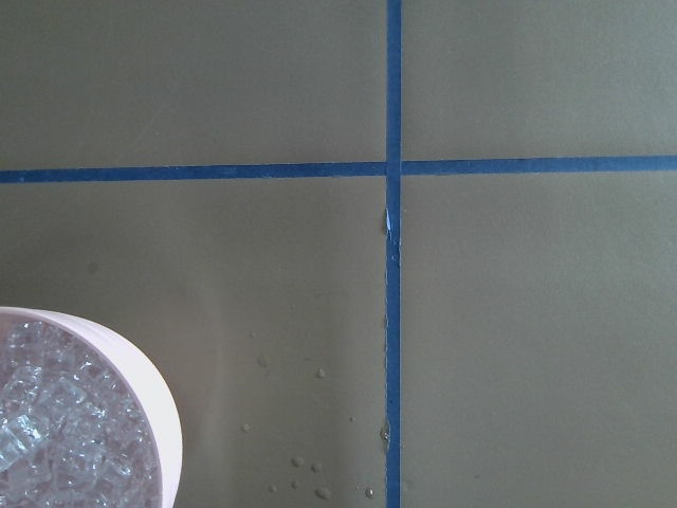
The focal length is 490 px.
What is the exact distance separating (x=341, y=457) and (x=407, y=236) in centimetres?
17.1

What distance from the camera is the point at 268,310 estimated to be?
0.366 metres

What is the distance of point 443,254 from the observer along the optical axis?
0.352 m

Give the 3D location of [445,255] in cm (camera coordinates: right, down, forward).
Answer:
(7.6, 0.2, 35.2)

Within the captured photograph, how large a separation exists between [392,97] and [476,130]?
6.4 cm

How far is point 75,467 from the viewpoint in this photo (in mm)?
331

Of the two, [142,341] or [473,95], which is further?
[142,341]

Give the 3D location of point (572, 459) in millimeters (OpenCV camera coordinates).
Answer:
(165, 147, 346)

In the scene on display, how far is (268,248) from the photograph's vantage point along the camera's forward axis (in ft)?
1.198

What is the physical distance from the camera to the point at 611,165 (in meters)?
0.339

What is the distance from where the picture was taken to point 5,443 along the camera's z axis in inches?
12.26

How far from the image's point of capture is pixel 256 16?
362 mm

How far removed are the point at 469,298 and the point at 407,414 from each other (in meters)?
0.095

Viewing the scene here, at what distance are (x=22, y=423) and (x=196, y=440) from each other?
0.117m

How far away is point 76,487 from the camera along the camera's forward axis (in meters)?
0.332

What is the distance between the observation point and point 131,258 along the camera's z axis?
0.377m

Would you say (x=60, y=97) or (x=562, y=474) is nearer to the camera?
(x=562, y=474)

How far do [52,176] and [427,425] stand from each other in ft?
1.130

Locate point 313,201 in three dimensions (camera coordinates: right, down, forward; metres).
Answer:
(-0.019, -0.038, 0.361)

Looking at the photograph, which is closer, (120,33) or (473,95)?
(473,95)

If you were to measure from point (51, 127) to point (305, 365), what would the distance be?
0.887 feet
